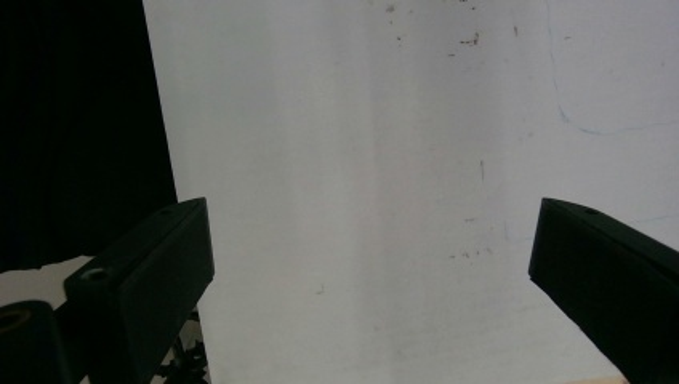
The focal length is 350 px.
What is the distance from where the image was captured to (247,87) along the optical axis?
265 mm

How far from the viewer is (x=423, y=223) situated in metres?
0.270

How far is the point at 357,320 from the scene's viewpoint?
27.7 cm

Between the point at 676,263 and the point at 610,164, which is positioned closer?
the point at 676,263

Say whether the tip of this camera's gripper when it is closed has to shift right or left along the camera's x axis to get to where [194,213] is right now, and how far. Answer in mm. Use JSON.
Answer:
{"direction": "left", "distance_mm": 45}

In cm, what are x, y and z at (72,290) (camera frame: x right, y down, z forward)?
(-4.4, 1.6, 5.7)

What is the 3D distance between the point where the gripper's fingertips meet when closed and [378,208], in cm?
16.0

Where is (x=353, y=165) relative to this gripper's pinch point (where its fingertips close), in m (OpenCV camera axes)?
(0.002, -0.026, 0.156)

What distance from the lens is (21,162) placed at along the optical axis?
329mm

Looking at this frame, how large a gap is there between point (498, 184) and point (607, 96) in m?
0.104

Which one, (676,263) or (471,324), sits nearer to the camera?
(676,263)

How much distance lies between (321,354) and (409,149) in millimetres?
177

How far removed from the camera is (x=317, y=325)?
278mm

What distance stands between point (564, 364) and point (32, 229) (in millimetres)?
505

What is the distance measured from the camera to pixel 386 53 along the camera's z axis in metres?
0.262

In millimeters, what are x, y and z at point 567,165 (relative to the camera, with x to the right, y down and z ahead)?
(175, -20, 265)

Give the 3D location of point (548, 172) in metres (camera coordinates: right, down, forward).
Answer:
(0.161, -0.015, 0.266)

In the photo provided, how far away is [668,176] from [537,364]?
0.176 meters

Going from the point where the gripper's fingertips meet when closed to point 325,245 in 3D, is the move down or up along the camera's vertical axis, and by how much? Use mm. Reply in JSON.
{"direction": "down", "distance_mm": 36}

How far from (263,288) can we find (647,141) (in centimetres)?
31.7

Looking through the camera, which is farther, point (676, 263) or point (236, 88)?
point (236, 88)

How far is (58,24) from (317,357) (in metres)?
0.406

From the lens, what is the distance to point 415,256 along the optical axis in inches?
10.72

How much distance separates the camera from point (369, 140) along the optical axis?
267 millimetres

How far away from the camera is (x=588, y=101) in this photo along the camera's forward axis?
0.858ft
